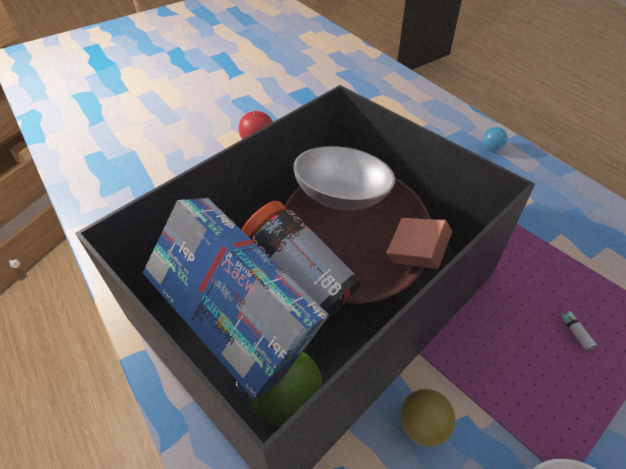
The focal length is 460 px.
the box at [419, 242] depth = 53.8 centimetres.
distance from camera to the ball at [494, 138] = 79.0 centimetres.
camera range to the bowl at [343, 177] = 61.2 centimetres.
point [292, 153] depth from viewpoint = 65.4 centimetres.
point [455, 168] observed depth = 57.8 centimetres.
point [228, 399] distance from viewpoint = 52.3 centimetres.
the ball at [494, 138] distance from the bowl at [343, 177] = 33.9 centimetres.
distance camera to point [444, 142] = 56.8 centimetres.
